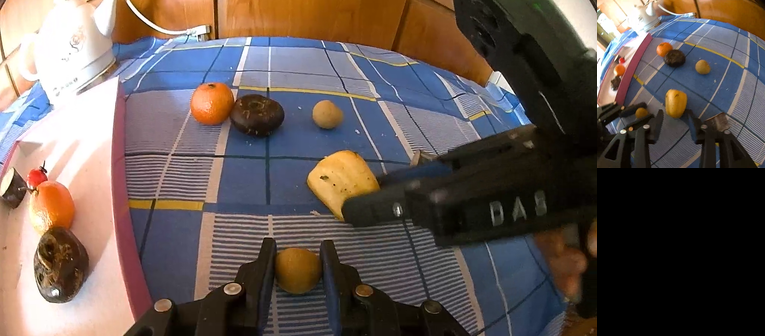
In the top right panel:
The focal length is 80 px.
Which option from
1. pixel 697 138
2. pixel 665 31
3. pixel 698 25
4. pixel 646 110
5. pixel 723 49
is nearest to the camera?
pixel 697 138

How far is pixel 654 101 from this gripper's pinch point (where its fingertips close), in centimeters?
5.0

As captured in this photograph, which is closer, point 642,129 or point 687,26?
point 642,129

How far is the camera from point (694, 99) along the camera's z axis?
0.434 feet

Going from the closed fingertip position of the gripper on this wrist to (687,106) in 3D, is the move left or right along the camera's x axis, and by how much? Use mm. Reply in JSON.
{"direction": "right", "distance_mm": 19}

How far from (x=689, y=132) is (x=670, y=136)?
34 mm

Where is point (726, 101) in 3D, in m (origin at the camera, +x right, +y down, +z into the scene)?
(0.078, 0.029, 0.117)

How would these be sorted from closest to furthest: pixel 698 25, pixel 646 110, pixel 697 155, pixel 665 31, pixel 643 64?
pixel 697 155
pixel 646 110
pixel 643 64
pixel 698 25
pixel 665 31

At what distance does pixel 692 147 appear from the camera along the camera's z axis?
0.313ft

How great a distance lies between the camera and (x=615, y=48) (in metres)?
0.471

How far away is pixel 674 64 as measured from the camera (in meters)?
0.158

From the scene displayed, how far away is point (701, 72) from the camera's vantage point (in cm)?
14.0

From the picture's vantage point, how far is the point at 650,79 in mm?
174

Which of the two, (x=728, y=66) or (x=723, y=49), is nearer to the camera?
(x=728, y=66)

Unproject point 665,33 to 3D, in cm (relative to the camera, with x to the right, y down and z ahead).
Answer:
(-5.6, -19.7, 25.5)

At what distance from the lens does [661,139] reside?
111 mm

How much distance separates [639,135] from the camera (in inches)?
2.19

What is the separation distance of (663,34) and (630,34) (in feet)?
1.214

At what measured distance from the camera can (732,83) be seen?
0.127 m

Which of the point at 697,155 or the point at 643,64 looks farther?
the point at 643,64

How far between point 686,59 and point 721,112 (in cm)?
13.1

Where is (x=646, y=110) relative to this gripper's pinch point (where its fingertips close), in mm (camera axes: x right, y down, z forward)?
(-60, 7, 16)

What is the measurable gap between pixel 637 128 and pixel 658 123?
5.4 centimetres

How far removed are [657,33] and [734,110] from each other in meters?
0.349

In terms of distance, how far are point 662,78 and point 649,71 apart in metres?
0.048

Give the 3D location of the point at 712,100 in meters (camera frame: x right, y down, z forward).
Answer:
(0.053, 0.028, 0.125)

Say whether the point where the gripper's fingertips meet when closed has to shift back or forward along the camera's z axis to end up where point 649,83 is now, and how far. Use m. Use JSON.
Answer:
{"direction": "forward", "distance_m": 0.044}
